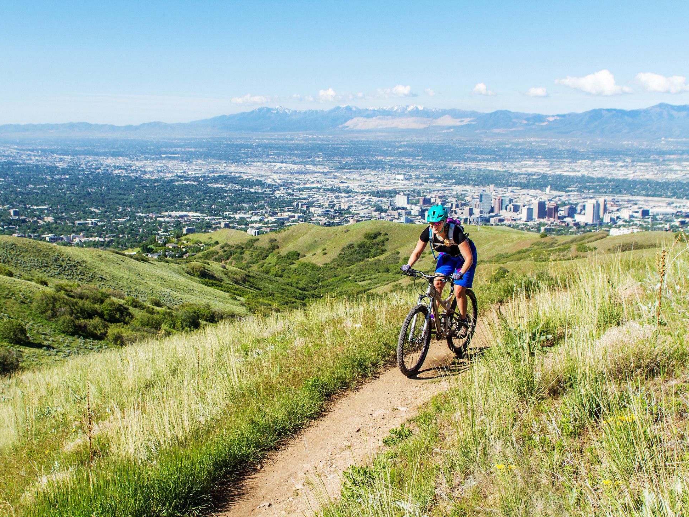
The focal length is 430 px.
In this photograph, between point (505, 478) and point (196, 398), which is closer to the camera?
point (505, 478)

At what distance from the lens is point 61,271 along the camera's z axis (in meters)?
28.6

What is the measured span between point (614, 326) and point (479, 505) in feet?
8.42

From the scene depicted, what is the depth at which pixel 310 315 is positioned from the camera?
25.5 feet

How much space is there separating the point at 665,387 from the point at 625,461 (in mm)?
947

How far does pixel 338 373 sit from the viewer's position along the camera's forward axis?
4941 mm

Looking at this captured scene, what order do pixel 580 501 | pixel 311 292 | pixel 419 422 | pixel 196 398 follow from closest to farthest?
pixel 580 501 → pixel 419 422 → pixel 196 398 → pixel 311 292

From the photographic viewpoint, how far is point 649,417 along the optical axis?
243 cm

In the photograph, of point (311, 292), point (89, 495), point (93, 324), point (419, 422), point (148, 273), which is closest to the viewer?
point (89, 495)

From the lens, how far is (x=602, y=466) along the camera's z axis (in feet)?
7.61

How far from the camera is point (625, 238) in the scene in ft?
80.1

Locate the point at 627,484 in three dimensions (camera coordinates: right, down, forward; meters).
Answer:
(1.42, 1.13, 2.18)

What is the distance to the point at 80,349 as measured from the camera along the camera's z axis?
1776 centimetres

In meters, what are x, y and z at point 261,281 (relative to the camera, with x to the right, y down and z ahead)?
(-10.47, 2.91, 54.32)

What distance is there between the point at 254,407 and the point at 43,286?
79.7 ft

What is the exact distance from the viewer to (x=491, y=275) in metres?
9.87

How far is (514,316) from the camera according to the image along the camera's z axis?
5.38 meters

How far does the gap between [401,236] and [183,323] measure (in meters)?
49.7

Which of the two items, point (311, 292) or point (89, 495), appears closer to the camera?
point (89, 495)

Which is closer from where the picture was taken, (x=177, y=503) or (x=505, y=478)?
(x=505, y=478)

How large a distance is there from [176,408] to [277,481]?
4.73 feet

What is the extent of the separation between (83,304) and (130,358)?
16.9 m

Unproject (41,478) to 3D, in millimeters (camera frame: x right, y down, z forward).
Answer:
(-2325, 1689, 3303)
